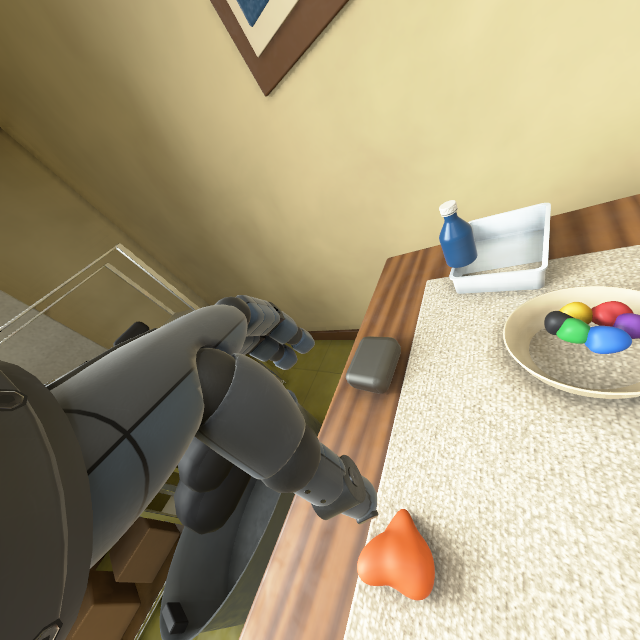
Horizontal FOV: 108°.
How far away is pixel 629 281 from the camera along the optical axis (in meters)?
0.345

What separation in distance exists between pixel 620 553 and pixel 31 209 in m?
2.687

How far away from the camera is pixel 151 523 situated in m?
1.283

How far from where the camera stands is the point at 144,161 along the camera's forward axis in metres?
1.188

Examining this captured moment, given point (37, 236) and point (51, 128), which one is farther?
point (37, 236)

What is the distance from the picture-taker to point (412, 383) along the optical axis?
16.82 inches

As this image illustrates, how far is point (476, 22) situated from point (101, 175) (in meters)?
1.916

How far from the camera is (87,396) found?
0.043 m

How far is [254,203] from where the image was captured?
43.93 inches

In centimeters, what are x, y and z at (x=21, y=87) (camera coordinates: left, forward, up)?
(145.4, 113.3, 113.3)

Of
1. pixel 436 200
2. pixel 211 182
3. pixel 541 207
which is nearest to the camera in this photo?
pixel 541 207

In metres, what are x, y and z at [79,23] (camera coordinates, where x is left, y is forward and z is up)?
(0.838, 0.810, 1.033)

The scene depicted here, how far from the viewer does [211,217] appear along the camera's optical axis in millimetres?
1314

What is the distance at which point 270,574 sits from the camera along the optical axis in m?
0.365

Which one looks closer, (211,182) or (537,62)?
(537,62)

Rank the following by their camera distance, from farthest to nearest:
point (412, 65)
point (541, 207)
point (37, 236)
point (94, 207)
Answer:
point (94, 207) > point (37, 236) > point (412, 65) > point (541, 207)

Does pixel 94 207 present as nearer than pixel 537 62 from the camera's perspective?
No

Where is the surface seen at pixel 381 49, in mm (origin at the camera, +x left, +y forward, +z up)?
(-154, 582, 676)

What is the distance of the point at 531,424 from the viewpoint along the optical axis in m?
0.302

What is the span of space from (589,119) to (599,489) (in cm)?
78.1

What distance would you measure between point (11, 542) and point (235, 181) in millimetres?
1275

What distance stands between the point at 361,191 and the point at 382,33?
37.4 cm

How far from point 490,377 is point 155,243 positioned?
87.18 inches
